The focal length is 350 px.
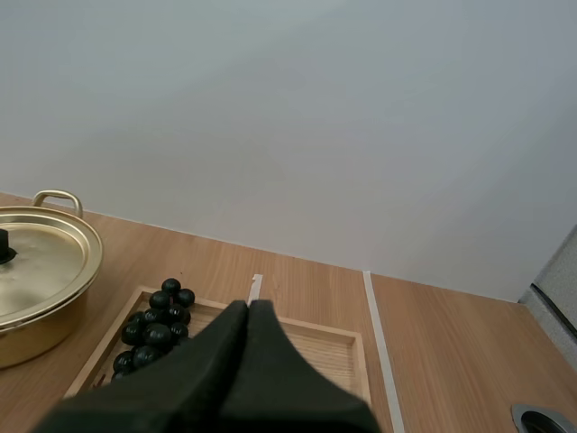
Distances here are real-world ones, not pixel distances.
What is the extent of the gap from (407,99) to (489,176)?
6.15 inches

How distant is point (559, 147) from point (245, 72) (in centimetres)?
39.9

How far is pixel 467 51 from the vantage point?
386 mm

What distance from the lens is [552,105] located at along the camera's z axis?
40.8cm

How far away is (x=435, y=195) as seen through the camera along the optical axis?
47.8 cm

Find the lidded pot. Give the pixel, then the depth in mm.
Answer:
(41, 320), 291 mm

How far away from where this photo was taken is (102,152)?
47.6 cm

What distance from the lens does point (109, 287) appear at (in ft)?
1.357

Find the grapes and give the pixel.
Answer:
(153,329)

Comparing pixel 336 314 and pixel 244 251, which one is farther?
pixel 244 251

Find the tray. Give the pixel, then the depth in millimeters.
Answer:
(334,347), 397 millimeters

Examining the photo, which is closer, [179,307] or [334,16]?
[179,307]

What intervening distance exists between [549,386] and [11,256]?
0.610 m

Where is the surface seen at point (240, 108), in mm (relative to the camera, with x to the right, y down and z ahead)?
(-63, -139, 435)

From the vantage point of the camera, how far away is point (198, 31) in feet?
1.284

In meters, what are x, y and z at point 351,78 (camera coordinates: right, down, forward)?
(0.071, -0.166, 0.408)

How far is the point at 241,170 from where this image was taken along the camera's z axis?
1.568 ft

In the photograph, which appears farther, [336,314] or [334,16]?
[336,314]

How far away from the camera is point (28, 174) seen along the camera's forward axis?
1.640 ft

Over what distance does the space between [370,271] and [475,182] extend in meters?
0.200
